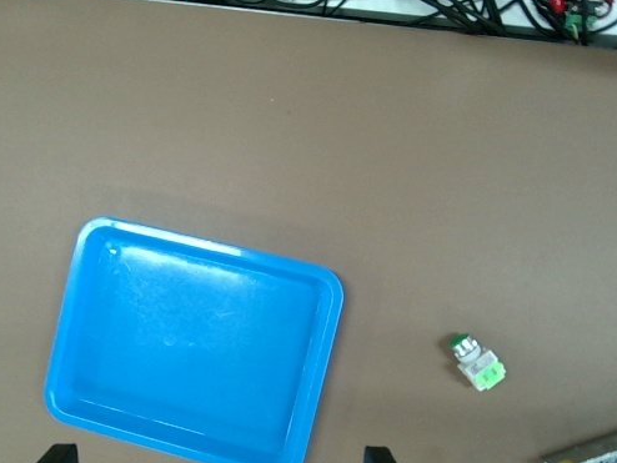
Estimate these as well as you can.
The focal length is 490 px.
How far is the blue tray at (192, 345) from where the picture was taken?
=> The depth is 61.2 centimeters.
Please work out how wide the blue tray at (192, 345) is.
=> 33.1 centimeters, roughly.
